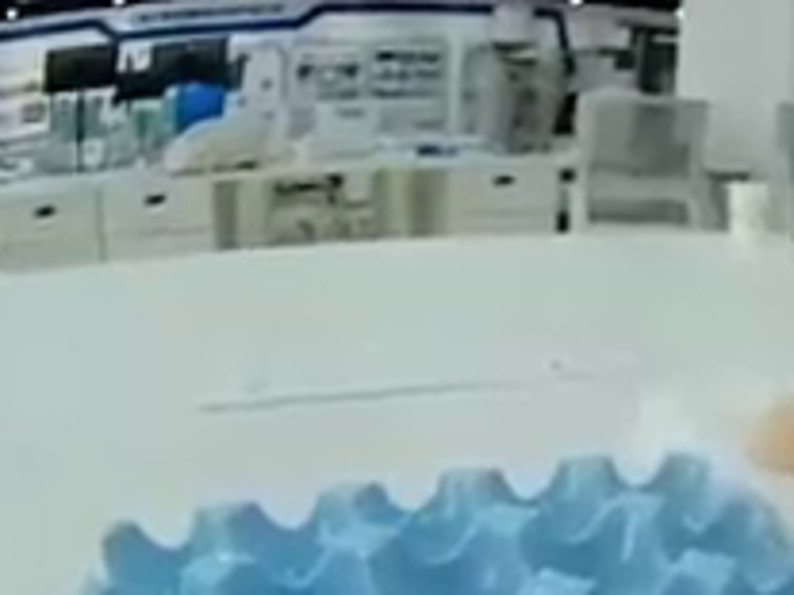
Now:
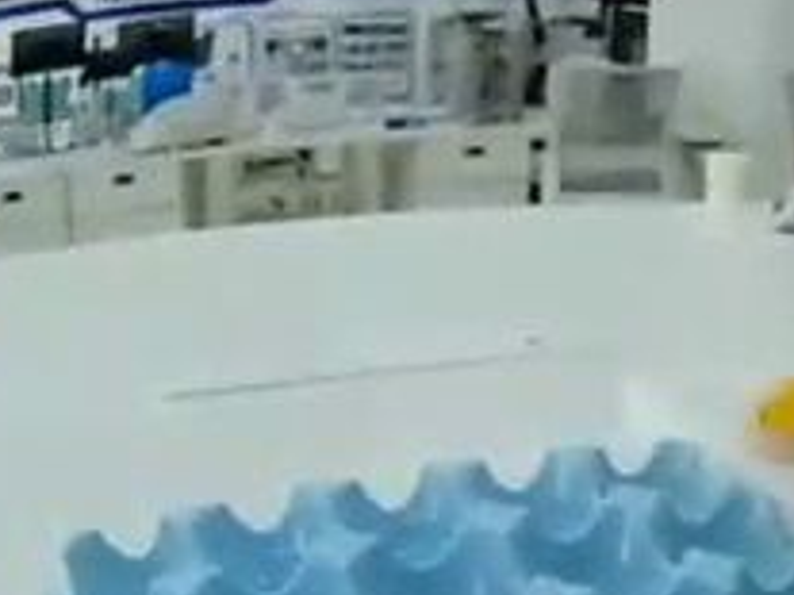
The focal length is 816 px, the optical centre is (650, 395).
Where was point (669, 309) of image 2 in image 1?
[687, 334]
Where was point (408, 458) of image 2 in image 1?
[428, 465]
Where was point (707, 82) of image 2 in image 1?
[734, 114]
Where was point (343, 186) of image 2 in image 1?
[373, 212]
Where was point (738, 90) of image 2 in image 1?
[764, 122]
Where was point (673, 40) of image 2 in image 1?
[701, 72]
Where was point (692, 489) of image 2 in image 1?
[696, 499]
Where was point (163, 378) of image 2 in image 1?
[195, 388]
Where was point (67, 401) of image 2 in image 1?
[102, 407]
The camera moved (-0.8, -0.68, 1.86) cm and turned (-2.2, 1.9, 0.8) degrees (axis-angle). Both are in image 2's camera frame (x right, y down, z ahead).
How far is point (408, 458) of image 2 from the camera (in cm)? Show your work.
In image 1: (428, 465)
Lens distortion: too large to triangulate
Estimated depth ≈ 37.4 cm
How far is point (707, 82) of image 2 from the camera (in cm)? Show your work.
In image 1: (734, 114)
Lens distortion: too large to triangulate
Estimated depth ≈ 354.8 cm
